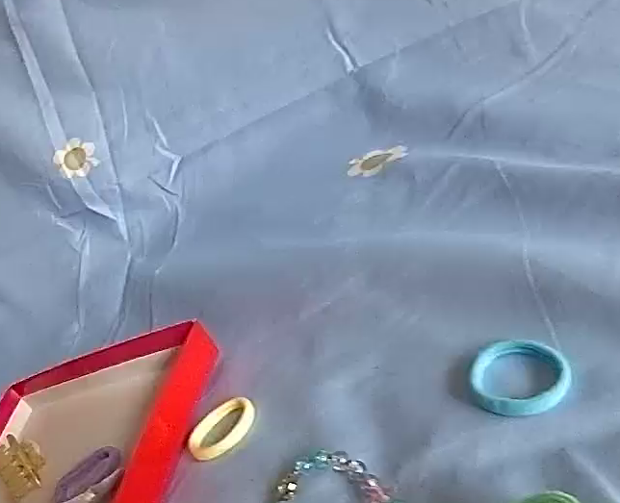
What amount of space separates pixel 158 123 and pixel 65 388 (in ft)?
0.907

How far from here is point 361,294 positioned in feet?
1.000

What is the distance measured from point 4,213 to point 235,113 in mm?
302

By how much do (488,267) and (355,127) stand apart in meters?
0.248

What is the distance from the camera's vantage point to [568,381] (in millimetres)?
196

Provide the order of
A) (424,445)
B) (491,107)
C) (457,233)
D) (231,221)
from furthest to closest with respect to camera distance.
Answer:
(231,221) → (491,107) → (457,233) → (424,445)

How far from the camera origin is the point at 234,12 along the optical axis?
1.774 feet

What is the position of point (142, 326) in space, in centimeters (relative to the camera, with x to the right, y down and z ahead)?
(-13.4, 5.4, 45.8)

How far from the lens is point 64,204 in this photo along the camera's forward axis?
1.943ft

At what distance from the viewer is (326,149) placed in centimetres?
48.4

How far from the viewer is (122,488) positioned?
25.3 centimetres

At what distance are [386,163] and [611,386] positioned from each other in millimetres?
258

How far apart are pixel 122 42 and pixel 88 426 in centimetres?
39.5

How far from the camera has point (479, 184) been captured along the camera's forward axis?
1.080 ft

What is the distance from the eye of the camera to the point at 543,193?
289mm

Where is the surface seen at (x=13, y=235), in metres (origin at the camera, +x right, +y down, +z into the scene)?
(-0.341, -0.038, 0.628)

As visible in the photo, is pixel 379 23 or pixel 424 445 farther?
pixel 379 23

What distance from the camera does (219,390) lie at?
0.324 meters

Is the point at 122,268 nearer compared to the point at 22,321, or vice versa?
the point at 122,268

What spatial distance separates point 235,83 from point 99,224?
0.194m

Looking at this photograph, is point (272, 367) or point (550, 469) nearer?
point (550, 469)

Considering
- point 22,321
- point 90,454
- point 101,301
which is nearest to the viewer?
point 90,454

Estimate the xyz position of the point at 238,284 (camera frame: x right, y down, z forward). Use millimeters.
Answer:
(-46, 20, 382)
